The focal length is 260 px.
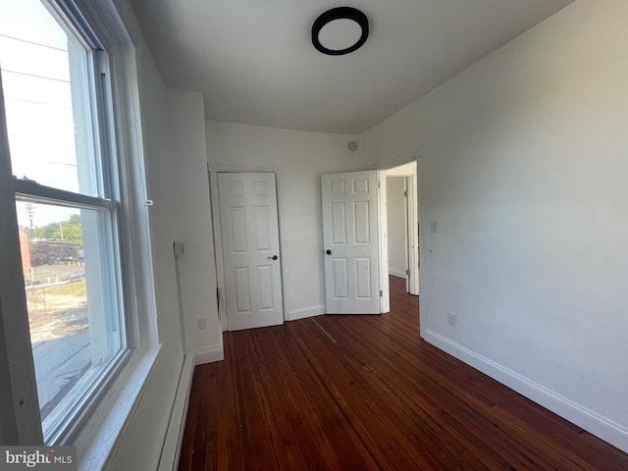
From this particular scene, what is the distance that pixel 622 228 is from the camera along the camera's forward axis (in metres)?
1.42

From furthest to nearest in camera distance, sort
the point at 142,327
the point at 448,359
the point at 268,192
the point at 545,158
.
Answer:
the point at 268,192
the point at 448,359
the point at 545,158
the point at 142,327

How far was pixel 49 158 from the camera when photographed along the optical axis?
82cm

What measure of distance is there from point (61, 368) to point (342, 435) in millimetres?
1504

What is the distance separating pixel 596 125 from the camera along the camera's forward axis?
1488mm

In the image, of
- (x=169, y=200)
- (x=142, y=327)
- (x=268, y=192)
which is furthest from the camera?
(x=268, y=192)

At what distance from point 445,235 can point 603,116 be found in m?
1.29

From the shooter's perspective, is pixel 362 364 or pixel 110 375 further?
pixel 362 364

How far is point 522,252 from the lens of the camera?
189cm

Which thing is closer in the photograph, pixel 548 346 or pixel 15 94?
pixel 15 94

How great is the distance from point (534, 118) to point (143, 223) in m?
2.49

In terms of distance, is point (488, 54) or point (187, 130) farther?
point (187, 130)

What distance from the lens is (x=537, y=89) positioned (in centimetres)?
173

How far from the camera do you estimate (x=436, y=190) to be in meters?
2.58

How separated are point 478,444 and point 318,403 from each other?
3.28ft

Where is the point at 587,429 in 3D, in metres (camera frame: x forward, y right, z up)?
(1.59, 1.65, -1.17)

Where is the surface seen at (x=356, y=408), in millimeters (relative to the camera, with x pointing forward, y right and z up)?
(1850, 299, -1214)

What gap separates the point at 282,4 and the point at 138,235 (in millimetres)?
1475

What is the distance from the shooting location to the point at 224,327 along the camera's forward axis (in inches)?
128

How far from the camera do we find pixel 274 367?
243 centimetres

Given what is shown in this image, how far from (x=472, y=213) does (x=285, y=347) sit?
7.29 feet

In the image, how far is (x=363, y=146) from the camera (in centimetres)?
380

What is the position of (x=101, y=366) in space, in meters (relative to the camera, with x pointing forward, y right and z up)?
(1.03, -0.83, -0.51)
